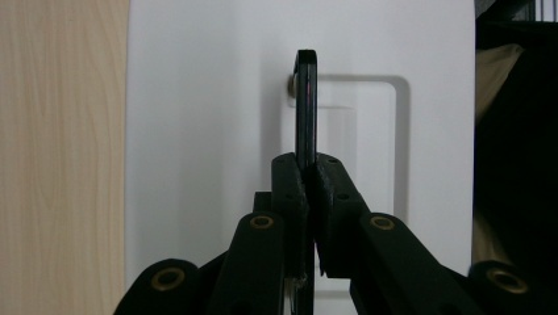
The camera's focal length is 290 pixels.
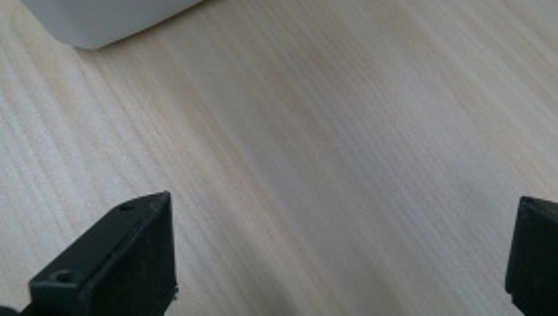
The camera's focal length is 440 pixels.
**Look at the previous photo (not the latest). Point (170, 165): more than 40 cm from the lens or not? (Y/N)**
N.

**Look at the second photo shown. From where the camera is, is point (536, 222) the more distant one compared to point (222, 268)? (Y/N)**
N.

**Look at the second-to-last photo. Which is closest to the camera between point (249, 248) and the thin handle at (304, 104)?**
Point (249, 248).

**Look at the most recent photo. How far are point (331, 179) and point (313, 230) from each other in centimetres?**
Roughly 1.8 cm.

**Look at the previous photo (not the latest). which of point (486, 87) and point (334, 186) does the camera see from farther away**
Point (486, 87).

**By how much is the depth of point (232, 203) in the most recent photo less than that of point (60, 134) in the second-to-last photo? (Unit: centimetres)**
16.6 cm.

